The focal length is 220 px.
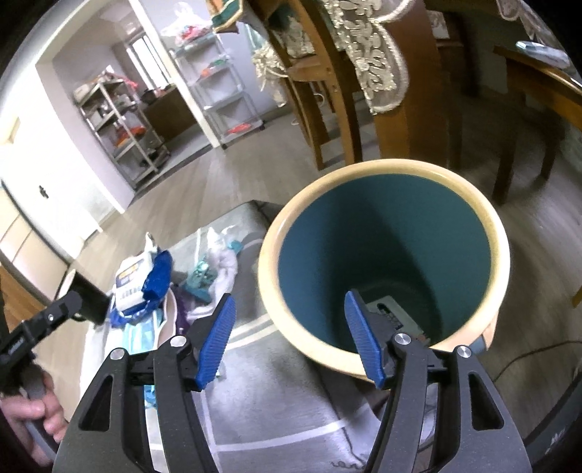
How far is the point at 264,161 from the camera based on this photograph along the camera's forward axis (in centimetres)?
103.6

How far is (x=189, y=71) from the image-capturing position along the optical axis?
113.6 centimetres

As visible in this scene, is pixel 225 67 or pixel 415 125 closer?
pixel 415 125

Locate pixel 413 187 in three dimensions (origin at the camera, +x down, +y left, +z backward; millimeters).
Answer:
(-70, -160, -259)

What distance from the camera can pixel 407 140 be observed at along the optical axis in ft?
0.906

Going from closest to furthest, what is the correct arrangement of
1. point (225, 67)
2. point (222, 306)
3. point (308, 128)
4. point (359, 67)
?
1. point (222, 306)
2. point (359, 67)
3. point (308, 128)
4. point (225, 67)

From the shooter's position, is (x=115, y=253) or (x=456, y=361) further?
(x=115, y=253)

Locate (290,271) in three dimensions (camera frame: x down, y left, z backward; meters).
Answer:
(0.036, 0.001, -0.258)

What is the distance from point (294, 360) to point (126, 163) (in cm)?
268.2

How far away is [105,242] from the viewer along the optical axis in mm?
1445

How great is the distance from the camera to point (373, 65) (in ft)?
0.741

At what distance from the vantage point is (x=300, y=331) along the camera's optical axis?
0.553ft

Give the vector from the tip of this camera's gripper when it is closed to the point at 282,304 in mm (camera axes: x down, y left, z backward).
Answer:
(20, 9, -63)

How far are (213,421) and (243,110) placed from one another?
1729mm

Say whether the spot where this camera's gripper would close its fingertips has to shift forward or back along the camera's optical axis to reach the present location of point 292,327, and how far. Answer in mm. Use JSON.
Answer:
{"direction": "forward", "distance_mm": 43}

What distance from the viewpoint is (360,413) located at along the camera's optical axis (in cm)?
14.6

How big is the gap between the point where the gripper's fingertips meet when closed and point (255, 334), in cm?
11.1

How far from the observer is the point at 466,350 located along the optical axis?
0.058 meters

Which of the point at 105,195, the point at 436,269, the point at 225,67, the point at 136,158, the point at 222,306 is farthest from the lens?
the point at 136,158

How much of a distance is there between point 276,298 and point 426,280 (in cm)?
29.9

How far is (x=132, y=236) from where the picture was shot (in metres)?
1.178

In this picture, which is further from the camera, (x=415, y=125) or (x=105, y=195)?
(x=105, y=195)

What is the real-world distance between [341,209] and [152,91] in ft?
12.416

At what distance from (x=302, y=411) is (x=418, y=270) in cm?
31.5

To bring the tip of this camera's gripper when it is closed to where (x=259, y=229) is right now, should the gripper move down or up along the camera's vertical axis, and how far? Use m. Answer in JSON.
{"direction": "up", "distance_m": 0.052}

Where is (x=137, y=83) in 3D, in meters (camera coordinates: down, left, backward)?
(-2.414, 2.381, -2.183)

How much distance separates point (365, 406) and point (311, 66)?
565mm
